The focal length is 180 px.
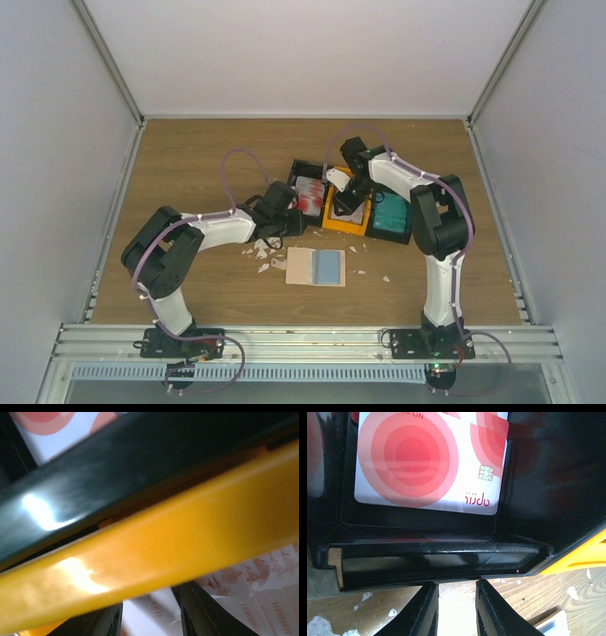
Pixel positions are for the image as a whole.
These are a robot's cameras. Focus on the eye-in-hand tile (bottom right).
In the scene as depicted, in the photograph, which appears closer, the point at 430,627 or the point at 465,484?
the point at 430,627

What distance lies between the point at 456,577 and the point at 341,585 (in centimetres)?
4.8

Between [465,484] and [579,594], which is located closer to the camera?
[465,484]

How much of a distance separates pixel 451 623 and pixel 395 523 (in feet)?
0.249

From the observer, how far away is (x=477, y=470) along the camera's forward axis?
11.7cm

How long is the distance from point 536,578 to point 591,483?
4.18 inches

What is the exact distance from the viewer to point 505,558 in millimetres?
90

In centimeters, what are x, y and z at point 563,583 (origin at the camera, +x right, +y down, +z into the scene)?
(10.6, 5.7, 18.0)

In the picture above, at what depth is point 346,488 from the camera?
0.092 metres

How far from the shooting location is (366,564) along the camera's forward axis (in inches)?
2.56

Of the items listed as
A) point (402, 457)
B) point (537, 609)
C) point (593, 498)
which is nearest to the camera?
point (593, 498)

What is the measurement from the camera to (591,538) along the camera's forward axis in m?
0.080

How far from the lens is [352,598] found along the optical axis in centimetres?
9.5

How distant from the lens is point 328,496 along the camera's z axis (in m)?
0.078

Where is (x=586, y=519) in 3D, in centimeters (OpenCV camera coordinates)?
(5.6, -0.3, 7.9)

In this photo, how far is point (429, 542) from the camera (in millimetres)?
71
